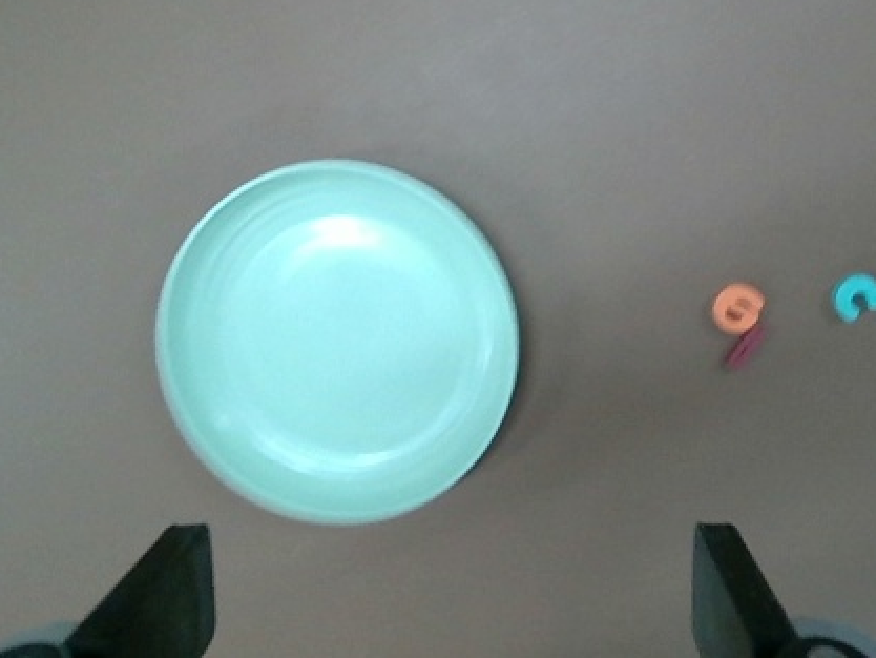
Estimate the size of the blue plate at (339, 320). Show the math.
Actual size ~ 20.0 cm
Edge pixels: (337, 160), (337, 522)
Size in pixels = 522 - 160 = 362 px
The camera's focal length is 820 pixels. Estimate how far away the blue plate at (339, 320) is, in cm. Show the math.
Distance = focal length * actual size / size in pixels = 820 * 20.0 / 362 = 45.3 cm
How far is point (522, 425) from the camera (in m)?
0.461
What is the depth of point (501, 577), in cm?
46.8
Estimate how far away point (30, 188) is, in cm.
47.0
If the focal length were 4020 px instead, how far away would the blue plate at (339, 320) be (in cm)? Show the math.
Distance = focal length * actual size / size in pixels = 4020 * 20.0 / 362 = 222.1 cm
